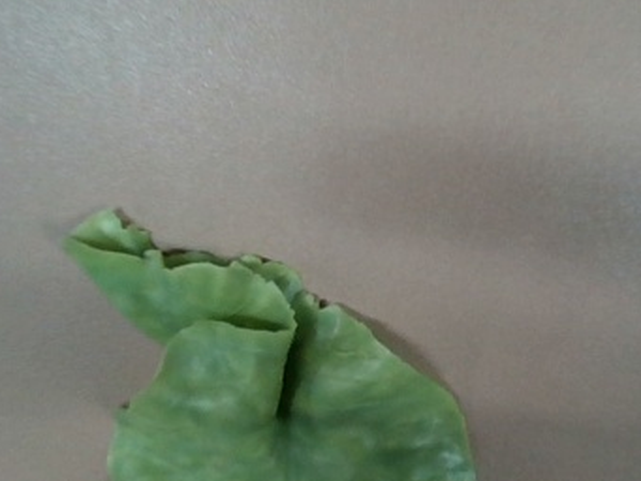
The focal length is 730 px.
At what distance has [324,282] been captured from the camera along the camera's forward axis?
22.0 cm

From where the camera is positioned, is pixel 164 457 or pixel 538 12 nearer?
pixel 538 12

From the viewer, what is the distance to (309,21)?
0.679 feet

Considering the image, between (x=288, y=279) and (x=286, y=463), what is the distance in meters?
0.058

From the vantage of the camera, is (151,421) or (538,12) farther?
(151,421)

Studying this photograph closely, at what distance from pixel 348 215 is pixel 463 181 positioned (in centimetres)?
3.5

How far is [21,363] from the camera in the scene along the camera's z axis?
231mm

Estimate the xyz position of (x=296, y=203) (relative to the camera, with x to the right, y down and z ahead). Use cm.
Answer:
(-0.7, -1.0, 21.6)

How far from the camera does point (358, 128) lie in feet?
0.691

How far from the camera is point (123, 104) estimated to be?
0.705ft

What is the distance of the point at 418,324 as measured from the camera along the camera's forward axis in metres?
0.219

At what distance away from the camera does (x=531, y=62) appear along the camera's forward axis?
0.203 metres

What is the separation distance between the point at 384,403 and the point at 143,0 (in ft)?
0.434

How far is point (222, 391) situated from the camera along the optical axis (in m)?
0.215

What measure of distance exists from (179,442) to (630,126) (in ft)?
0.537

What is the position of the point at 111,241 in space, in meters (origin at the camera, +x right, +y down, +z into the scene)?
(-0.059, 0.001, 0.219)

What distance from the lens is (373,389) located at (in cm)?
21.4

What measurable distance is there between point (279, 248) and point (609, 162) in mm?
101

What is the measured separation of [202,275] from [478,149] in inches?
3.44

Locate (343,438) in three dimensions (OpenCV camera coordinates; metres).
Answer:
(0.007, 0.060, 0.220)
